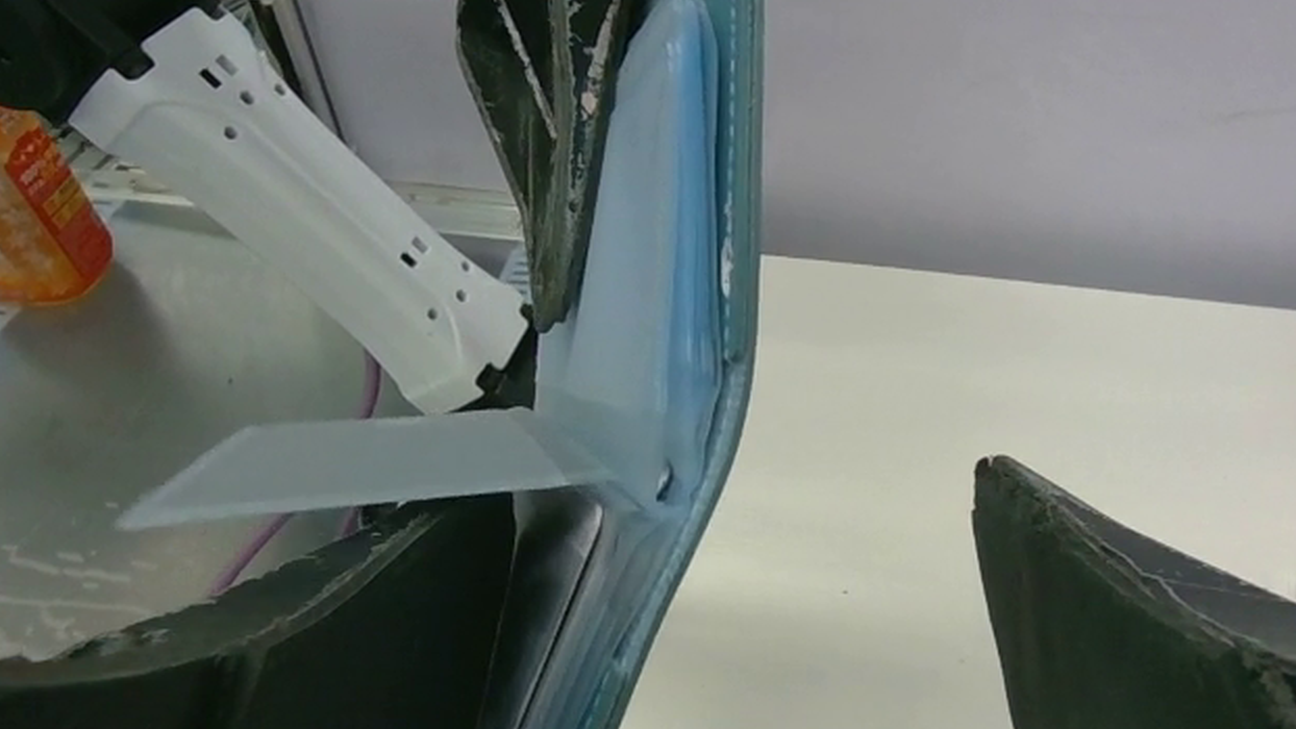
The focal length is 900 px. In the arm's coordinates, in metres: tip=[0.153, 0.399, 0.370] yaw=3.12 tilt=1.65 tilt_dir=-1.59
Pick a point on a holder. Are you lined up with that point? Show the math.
Holder: pixel (676, 328)
Spot straight below the gripper: (742, 473)
Offset right in the image ≈ -0.011 m
Offset up in the image ≈ -0.005 m (as if seen from straight overhead; perspective puts the point's pixel above the landing spot)
Image right, in the arm's axes = (cos(yaw), sin(yaw)) = (cos(3.12), sin(3.12)) = (-1.000, 0.022)
Image up, in the arm's axes = (-sin(yaw), cos(yaw)) = (-0.022, -1.000)
Move = offset right × image right + offset up × image up = -0.011 × (-1.000, 0.022) + (-0.005) × (-0.022, -1.000) = (0.011, 0.005) m
Goal = tip + move = (0.153, 0.399) + (0.011, 0.005) = (0.164, 0.404) m
Distance to move = √(0.011² + 0.005²) = 0.012 m
Lined up (within 0.02 m)? 0.012 < 0.02, so yes
